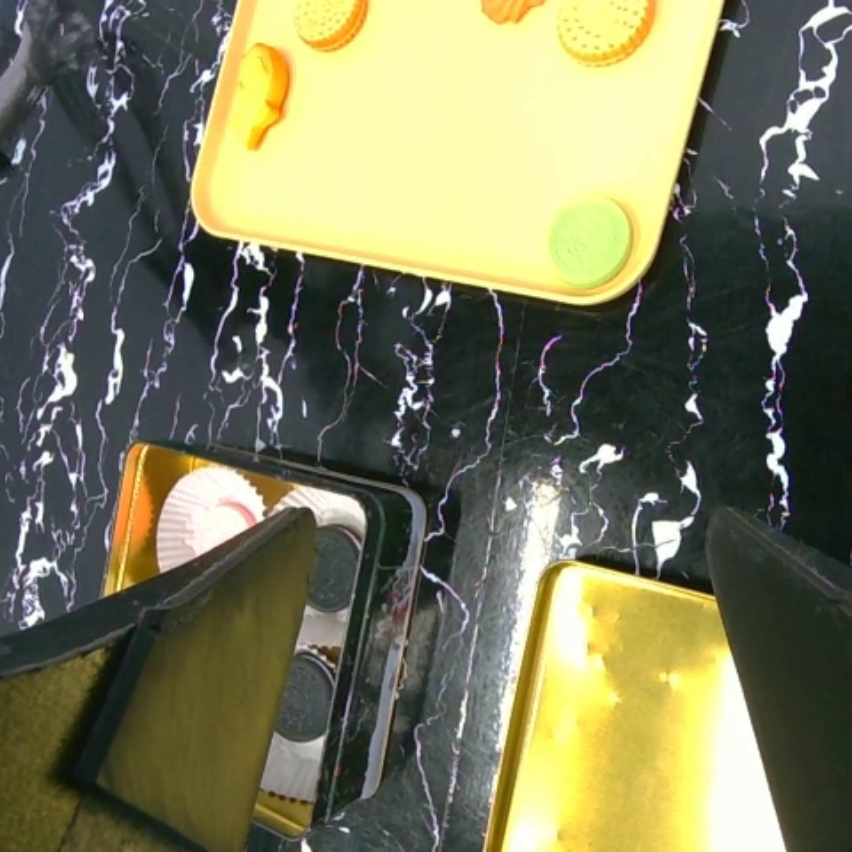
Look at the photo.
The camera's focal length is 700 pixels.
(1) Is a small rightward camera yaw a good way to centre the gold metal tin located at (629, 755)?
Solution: yes
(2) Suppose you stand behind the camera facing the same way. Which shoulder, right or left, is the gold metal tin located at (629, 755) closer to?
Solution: right
